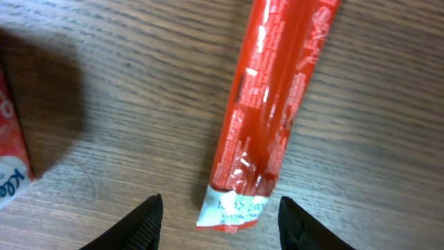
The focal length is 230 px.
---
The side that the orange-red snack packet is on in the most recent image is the right.
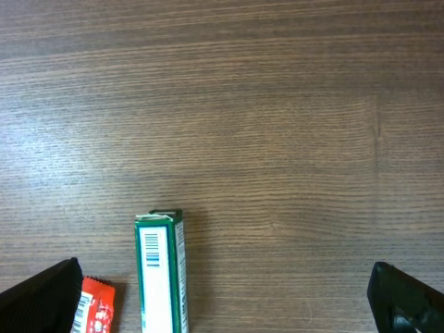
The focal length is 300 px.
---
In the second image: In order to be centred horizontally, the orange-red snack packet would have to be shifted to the right.
